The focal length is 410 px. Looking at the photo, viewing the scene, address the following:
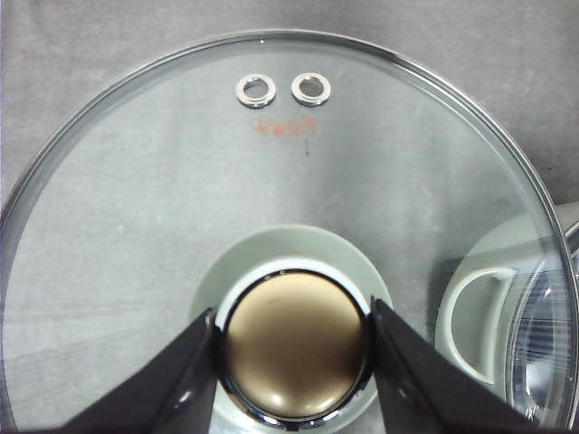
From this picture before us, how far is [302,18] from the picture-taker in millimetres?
426

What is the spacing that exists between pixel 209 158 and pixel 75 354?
21.3 centimetres

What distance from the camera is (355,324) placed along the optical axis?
108 mm

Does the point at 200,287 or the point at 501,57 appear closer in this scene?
the point at 200,287

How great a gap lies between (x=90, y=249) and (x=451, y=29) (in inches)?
16.53

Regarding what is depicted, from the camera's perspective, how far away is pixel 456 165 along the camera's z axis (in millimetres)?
403

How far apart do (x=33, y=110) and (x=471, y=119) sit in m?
0.415

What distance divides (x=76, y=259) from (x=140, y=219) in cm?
6.8

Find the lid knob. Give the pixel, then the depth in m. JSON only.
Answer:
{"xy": [295, 344], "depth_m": 0.105}

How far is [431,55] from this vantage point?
1.380 ft

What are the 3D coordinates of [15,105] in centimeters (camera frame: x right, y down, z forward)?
(-28.2, -11.0, 40.8)

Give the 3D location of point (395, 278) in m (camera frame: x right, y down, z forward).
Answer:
(0.091, 0.060, 0.394)

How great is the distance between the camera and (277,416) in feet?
0.341

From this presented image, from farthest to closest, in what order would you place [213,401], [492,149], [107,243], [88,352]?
[107,243], [88,352], [492,149], [213,401]

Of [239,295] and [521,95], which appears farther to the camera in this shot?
[521,95]

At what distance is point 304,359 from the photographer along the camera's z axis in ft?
0.344

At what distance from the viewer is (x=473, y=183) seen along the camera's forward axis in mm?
395

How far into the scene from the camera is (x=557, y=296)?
0.172 metres
